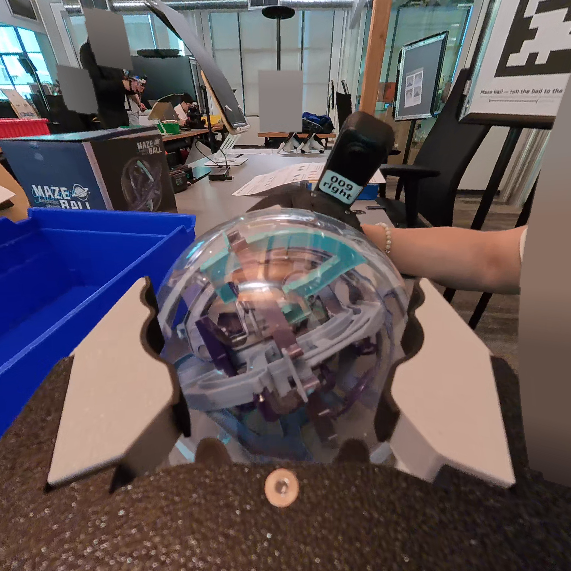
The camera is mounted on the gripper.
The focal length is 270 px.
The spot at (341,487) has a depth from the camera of 4.8 centimeters.
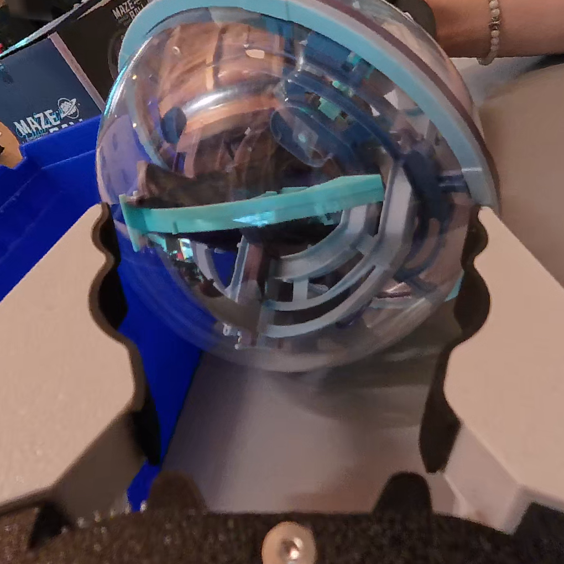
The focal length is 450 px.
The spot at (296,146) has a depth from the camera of 13.5 centimeters.
